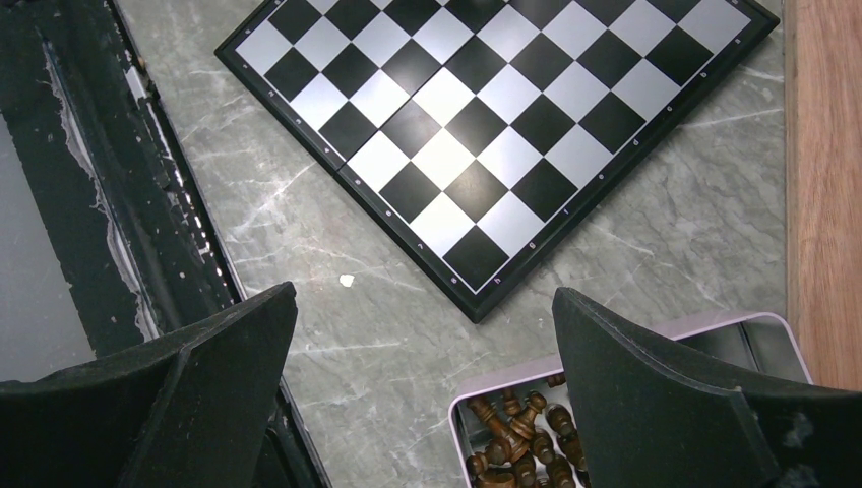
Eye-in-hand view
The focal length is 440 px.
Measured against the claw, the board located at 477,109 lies right.
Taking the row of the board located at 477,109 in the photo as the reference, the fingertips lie below it.
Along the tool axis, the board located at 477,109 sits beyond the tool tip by 18.1 centimetres.
